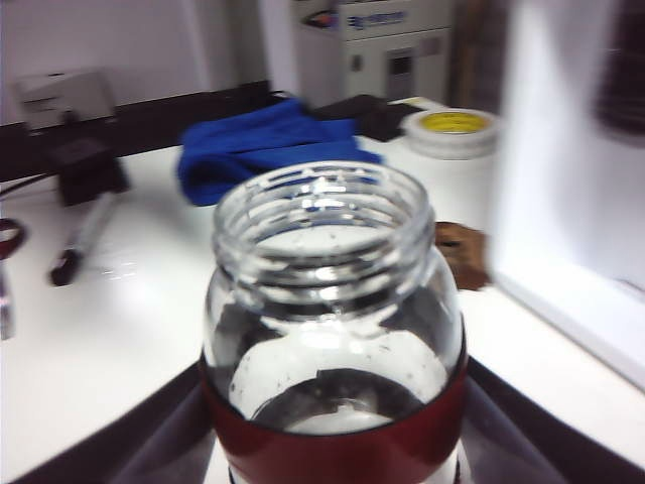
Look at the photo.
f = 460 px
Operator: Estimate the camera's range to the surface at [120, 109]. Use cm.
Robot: 309.4 centimeters.
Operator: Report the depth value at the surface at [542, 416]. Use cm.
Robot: 7.5 centimeters.
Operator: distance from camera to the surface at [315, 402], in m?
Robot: 0.078 meters.
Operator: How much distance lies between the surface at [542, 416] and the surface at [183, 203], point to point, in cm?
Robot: 42.7 centimeters.
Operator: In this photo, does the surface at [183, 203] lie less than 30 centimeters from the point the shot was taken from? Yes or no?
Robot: No.
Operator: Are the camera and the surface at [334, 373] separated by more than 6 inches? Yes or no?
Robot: No.
